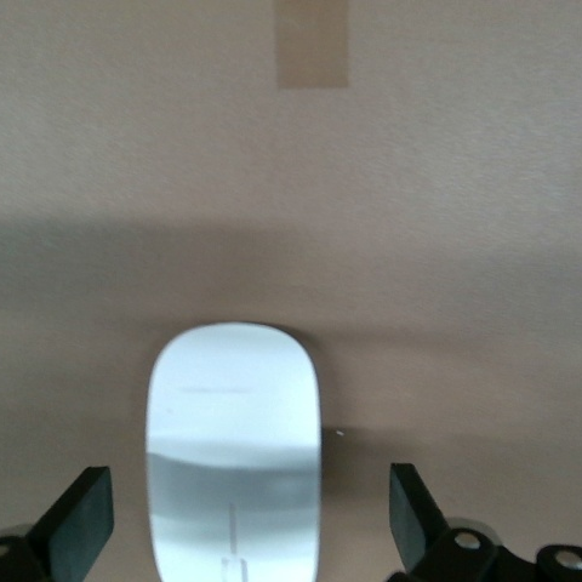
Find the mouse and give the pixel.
(235, 450)

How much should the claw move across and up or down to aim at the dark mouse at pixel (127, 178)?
not in this picture

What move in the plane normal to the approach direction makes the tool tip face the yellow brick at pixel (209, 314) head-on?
no yellow brick visible

